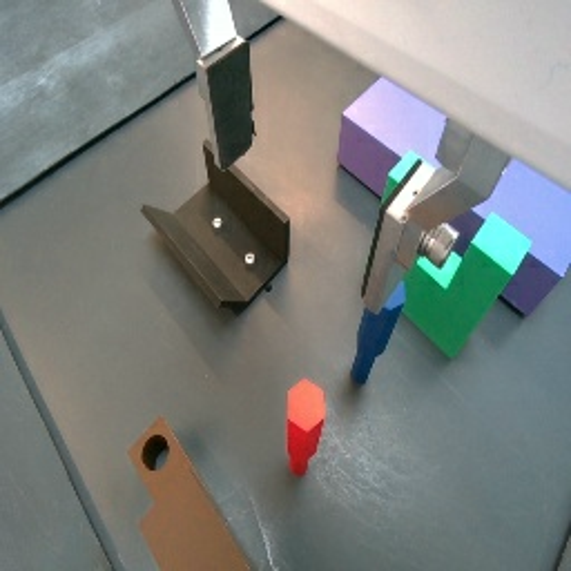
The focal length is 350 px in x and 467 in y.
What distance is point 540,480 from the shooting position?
26.4 cm

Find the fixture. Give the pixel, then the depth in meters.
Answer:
[219, 242], 0.356 meters

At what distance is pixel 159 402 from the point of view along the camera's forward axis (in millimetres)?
293

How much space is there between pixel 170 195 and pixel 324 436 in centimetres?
25.8

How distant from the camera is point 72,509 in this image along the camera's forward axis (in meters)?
0.244

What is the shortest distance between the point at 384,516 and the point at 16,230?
0.418m

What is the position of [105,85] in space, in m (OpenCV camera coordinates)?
(-0.219, -0.189, 0.436)

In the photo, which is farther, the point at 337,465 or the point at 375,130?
the point at 375,130

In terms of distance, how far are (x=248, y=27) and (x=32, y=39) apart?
0.282 meters

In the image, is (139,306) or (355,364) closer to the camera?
(355,364)

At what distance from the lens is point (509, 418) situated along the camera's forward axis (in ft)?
0.932

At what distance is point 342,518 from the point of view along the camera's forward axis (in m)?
0.254

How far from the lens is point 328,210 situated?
1.254ft

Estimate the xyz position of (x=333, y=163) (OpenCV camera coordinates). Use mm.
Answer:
(64, -108, 413)

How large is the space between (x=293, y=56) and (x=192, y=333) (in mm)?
358

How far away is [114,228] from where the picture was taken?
374mm

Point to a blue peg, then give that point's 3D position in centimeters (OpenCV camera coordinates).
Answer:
(378, 335), at (6.7, 2.6, 23.6)

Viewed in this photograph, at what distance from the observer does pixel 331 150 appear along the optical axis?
1.389 ft

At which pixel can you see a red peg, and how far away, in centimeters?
(302, 424), 18.4 centimeters

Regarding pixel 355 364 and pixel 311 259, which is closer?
pixel 355 364
